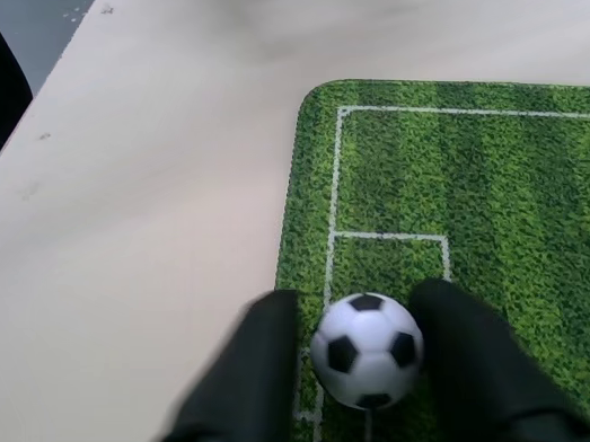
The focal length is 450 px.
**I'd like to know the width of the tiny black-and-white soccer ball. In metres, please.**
0.021 meters

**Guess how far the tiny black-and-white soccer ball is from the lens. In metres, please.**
0.080 meters

